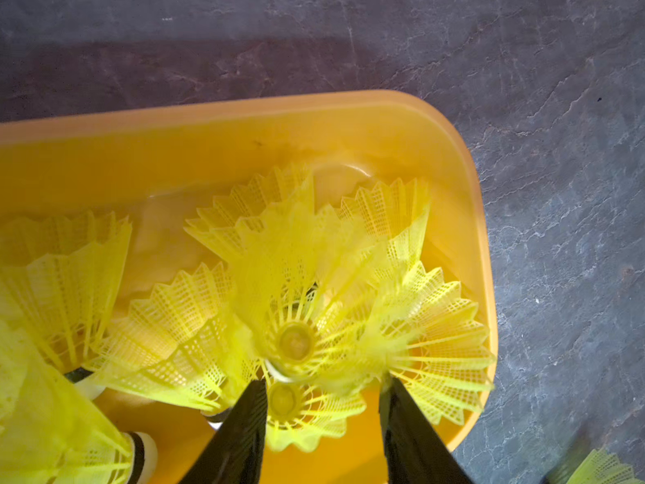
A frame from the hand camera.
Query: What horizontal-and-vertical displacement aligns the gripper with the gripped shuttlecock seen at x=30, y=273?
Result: left by 96 mm / up by 37 mm
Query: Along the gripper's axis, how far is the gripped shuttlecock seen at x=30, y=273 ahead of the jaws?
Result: 13 mm
